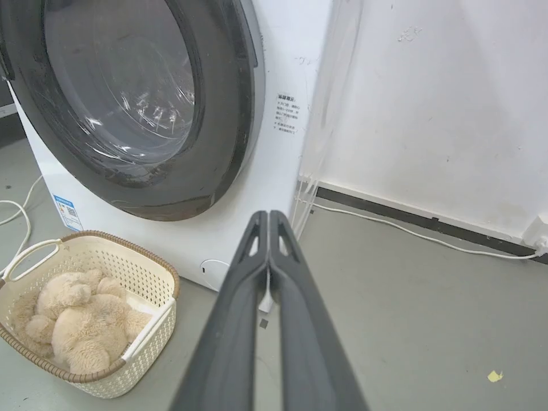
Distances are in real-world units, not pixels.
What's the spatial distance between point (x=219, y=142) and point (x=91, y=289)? 41.7 cm
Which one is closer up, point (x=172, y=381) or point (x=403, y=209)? point (x=172, y=381)
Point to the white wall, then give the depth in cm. (x=439, y=113), 77.2 cm
